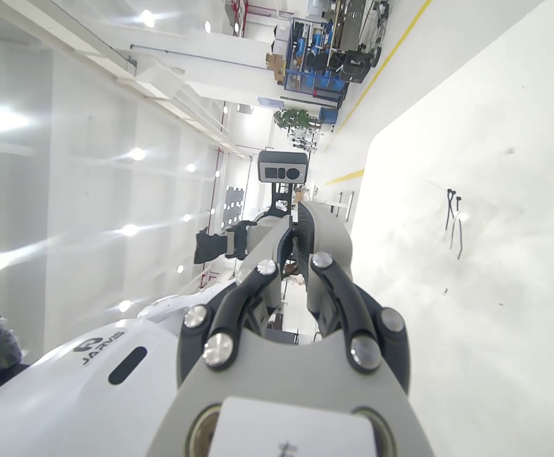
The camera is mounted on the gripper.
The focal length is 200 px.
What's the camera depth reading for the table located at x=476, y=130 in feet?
Around 1.0 ft.
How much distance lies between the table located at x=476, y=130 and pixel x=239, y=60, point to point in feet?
That's roughly 21.5 ft.
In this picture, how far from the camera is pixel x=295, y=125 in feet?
Around 20.3 ft.
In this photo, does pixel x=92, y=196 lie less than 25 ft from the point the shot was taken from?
yes
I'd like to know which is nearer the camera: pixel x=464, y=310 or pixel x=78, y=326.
Pixel x=464, y=310 is the nearer one.
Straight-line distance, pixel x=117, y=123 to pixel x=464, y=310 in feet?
The distance is about 25.7 ft.
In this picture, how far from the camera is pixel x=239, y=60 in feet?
Depth: 17.0 ft.
